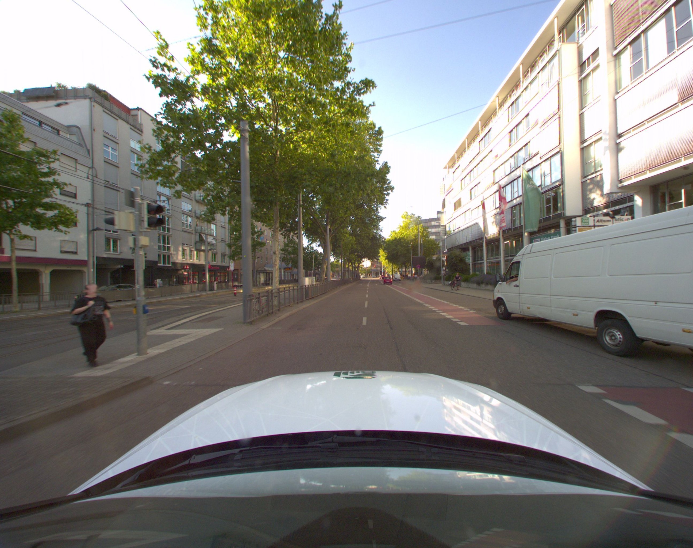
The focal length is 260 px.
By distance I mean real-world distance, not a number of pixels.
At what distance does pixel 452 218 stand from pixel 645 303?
177 feet

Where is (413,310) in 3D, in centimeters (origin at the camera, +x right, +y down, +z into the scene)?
(268, 161, 1121)

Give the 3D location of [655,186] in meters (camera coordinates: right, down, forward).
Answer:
(21.76, -6.05, 18.54)

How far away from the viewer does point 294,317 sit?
964 centimetres

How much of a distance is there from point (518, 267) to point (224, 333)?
9.04m

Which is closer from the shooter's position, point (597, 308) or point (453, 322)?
point (597, 308)

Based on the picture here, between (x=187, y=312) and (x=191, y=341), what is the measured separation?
6.79 meters

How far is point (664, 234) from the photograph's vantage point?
166 inches

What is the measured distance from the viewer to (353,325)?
7912mm

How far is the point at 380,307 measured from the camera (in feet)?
40.4

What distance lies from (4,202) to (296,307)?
15443mm

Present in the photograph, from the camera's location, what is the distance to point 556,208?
28.0 metres

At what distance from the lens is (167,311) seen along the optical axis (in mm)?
13055

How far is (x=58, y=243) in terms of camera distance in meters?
24.6

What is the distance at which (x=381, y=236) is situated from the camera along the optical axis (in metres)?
61.4

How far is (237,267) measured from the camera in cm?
5935

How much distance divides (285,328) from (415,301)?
366 inches

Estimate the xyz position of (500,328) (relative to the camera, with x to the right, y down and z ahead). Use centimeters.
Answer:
(414, 155, 721)

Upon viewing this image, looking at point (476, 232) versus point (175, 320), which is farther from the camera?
point (476, 232)

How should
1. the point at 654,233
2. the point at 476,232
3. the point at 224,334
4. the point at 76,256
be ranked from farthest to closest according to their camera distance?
1. the point at 476,232
2. the point at 76,256
3. the point at 224,334
4. the point at 654,233

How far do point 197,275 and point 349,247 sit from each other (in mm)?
27391

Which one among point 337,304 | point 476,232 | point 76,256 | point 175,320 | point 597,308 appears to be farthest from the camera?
point 476,232

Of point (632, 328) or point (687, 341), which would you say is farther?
point (632, 328)
